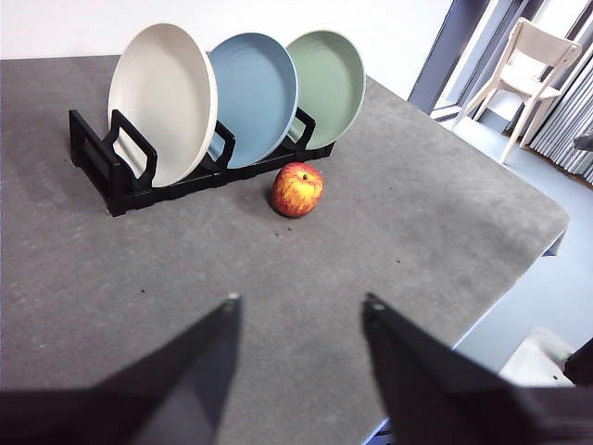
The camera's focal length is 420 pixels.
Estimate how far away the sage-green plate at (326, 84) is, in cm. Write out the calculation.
Actual size ~ 17.6 cm
Opposite edges: (320, 31), (340, 134)
Size in pixels = sqrt((340 - 320)**2 + (134 - 31)**2) = 105 px
Distance = focal length * actual size / size in pixels = 420 * 17.6 / 105 = 70.4 cm
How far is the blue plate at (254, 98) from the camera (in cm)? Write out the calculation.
Actual size ~ 18.6 cm
Opposite edges: (248, 34), (265, 157)
Size in pixels = sqrt((265 - 248)**2 + (157 - 34)**2) = 124 px
Distance = focal length * actual size / size in pixels = 420 * 18.6 / 124 = 63.0 cm
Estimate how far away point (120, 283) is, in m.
0.448
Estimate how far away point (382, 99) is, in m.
1.050
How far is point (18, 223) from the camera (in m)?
0.465
